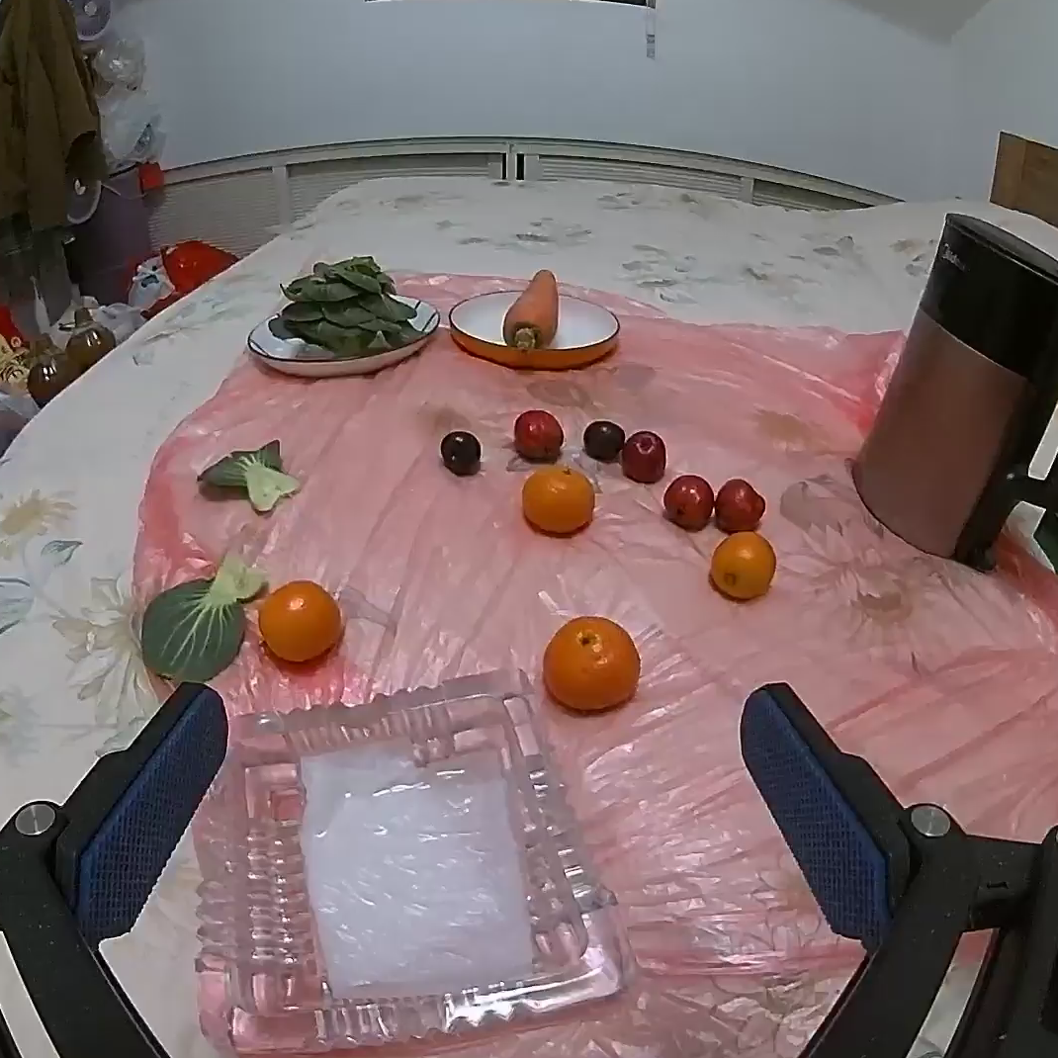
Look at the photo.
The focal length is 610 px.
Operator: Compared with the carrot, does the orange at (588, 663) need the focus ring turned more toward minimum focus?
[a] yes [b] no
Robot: a
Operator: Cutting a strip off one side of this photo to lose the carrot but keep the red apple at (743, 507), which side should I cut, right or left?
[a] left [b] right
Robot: a
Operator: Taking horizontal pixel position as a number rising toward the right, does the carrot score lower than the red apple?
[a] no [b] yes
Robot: b
